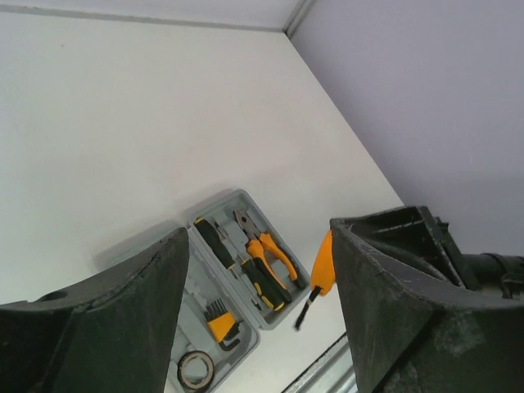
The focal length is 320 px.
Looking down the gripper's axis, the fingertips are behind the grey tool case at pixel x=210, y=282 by 11.1 centimeters.
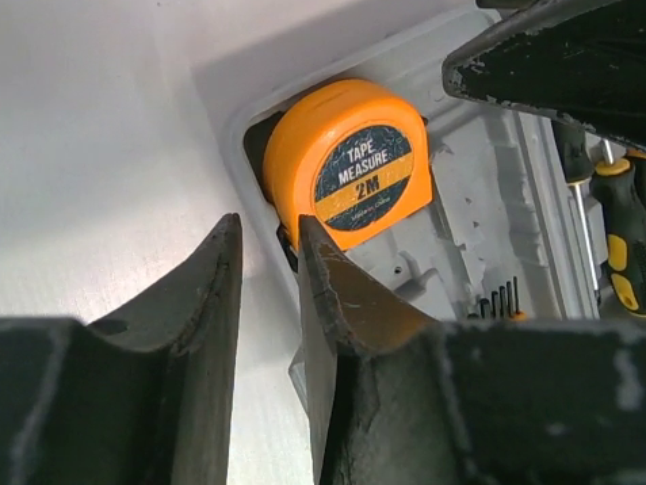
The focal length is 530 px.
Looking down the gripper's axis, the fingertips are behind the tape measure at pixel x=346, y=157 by 3.0 centimeters.
